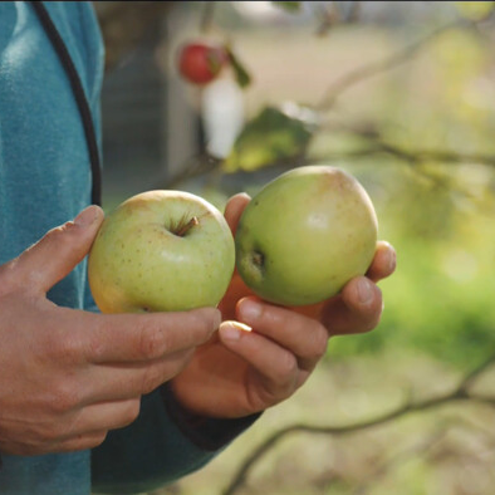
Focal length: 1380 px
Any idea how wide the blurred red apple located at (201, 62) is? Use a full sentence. The blurred red apple located at (201, 62) is roughly 4.8 centimeters across.
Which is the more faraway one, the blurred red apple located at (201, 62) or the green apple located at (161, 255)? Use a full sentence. From the camera's viewpoint, the farther of the blurred red apple located at (201, 62) and the green apple located at (161, 255) is the blurred red apple.
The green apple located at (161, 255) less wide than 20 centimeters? Yes
